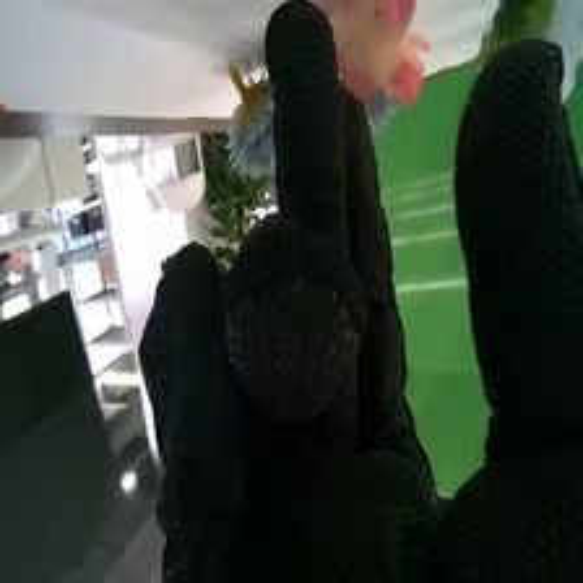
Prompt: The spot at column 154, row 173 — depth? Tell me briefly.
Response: Roughly 2.6m.

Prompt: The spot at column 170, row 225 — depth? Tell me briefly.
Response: Roughly 2.7m.

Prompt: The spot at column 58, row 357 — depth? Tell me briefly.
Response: Roughly 0.7m.

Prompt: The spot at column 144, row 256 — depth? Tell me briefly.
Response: Roughly 2.9m.

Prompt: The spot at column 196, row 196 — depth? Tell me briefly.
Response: Roughly 2.6m.

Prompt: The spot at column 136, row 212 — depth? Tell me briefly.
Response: Roughly 2.8m.

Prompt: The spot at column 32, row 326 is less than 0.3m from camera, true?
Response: no

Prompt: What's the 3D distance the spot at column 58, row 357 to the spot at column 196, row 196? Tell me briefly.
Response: About 2.0m.

